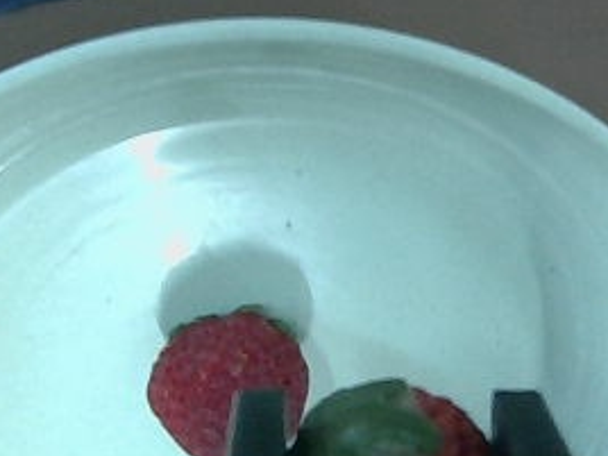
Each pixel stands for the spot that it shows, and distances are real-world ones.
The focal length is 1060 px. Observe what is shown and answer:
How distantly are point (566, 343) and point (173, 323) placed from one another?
83 mm

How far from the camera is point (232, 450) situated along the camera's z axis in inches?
5.29

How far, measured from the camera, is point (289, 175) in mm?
199

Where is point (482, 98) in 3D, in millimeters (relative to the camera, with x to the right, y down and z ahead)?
(31, -22, 181)

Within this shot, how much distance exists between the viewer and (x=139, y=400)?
0.753 ft

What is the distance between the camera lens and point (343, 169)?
19.9 centimetres

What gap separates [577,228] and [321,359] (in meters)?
0.061

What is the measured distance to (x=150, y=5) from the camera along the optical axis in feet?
0.607

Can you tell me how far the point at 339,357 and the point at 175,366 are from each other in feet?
0.131

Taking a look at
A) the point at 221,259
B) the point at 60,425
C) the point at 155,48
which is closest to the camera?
the point at 155,48

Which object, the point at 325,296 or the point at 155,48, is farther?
the point at 325,296

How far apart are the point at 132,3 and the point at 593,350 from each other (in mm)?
119

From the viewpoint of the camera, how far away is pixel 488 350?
228 millimetres

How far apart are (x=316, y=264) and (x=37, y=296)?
2.18 inches

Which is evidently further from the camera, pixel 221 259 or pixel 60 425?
pixel 60 425

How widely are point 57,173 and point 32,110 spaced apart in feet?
0.059

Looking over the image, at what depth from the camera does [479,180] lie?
0.656 feet

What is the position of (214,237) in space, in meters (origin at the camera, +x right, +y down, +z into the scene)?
(-0.017, 0.002, 0.207)

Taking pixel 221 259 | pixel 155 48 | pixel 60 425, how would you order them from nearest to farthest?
pixel 155 48, pixel 221 259, pixel 60 425

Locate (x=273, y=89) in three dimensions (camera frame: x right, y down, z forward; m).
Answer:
(-0.005, -0.024, 0.184)

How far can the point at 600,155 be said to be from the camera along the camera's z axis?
0.601ft

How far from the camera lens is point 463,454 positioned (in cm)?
14.6
